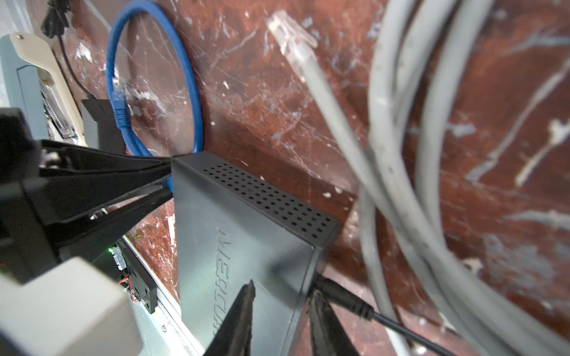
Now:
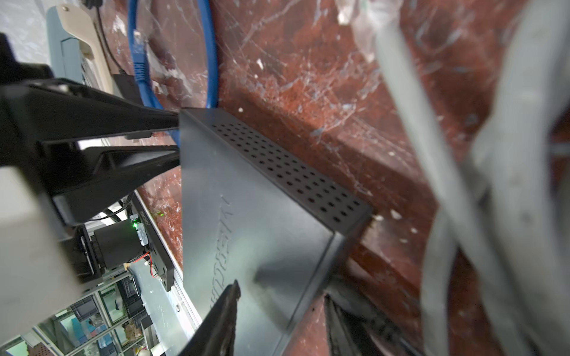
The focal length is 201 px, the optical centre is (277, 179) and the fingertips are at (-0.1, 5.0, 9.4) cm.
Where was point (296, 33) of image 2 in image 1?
[252, 61]
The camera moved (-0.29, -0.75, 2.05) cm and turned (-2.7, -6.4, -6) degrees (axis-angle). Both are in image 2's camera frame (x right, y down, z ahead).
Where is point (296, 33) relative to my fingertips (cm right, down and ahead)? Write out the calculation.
Match in image 1: (252, 61)
Lens distortion: small
Without the rotation = (252, 61) rotated by (2.7, 6.4, 6) degrees = (287, 48)
Shift in y = 48 - 33 = 15 px
Pixels from centre = 48 - 179 = -131 px
Depth = (focal length · move down - pixels from centre · move ahead) / shift = (201 · (-0.75) - (-131) · 2.05) / 15 = (-150.75 - (-268.55)) / 15 = 117.8 / 15 = 7.9 cm
Right of the camera ≈ 0.7 cm
Down from the camera ≈ -5.4 cm
From the fingertips = (right, down, depth) - fingertips = (0.7, -5.4, 7.9) - (-0.1, 5.0, 9.4) = (0.8, -10.4, -1.5) cm
Between the fingers? no
